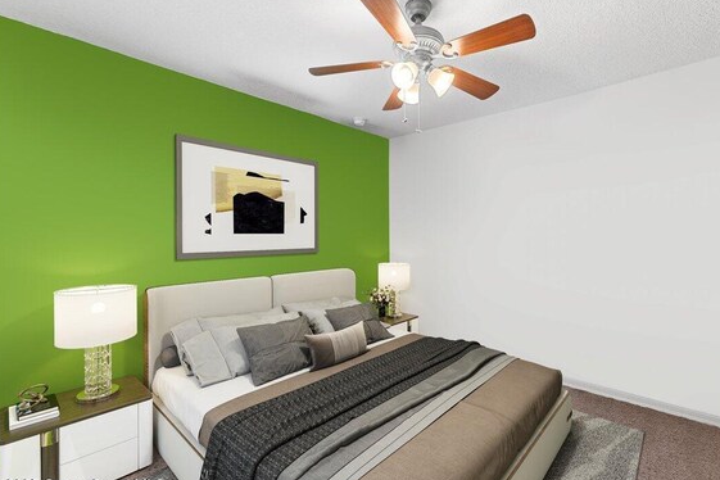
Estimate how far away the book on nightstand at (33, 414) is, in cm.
190.5
